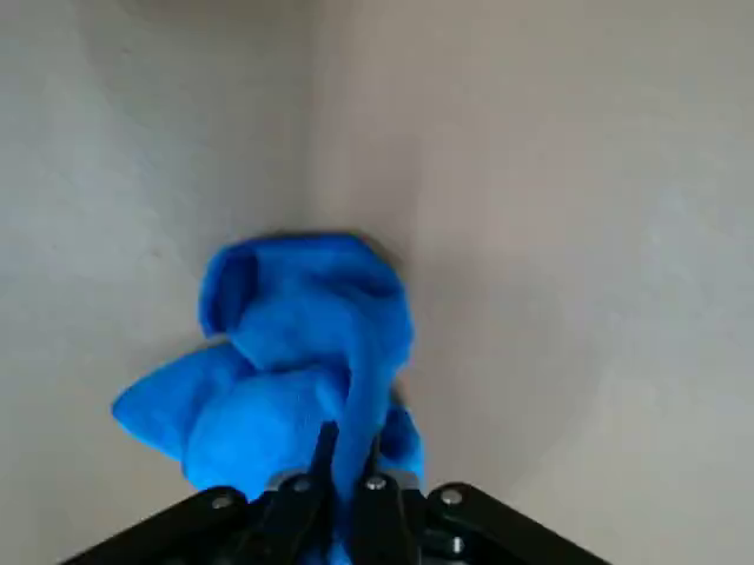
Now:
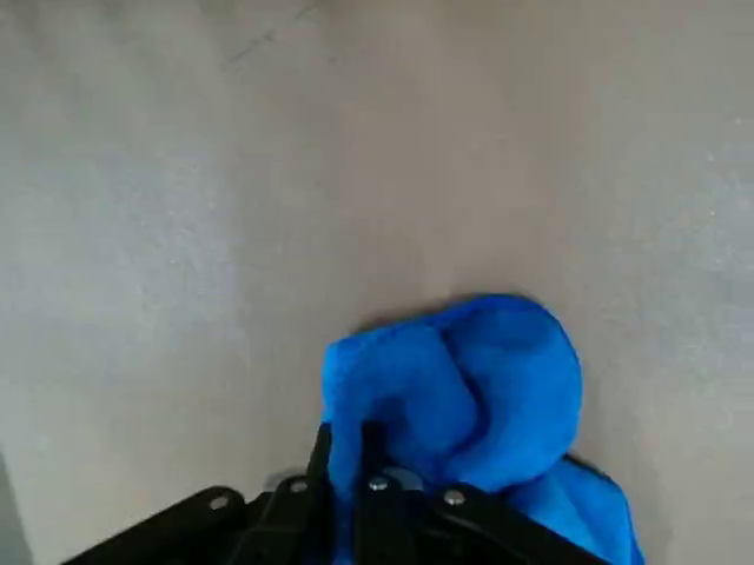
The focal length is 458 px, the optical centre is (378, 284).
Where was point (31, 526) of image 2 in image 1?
out of view
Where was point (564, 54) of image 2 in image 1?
out of view
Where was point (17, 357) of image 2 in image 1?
out of view
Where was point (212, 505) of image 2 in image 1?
on the gripper
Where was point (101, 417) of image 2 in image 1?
out of view
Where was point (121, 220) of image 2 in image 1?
out of view
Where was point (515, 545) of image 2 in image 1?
on the gripper
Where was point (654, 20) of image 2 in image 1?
out of view
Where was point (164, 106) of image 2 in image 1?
out of view
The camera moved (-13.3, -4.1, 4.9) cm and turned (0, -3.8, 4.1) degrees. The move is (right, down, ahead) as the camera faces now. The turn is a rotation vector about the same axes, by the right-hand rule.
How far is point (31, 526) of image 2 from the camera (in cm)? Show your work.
Same point in image 1: out of view, so can't triangulate
Depth by eye ≈ 27.7 cm
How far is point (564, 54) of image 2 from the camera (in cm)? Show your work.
Same point in image 1: out of view, so can't triangulate
Depth by eye ≈ 13.3 cm
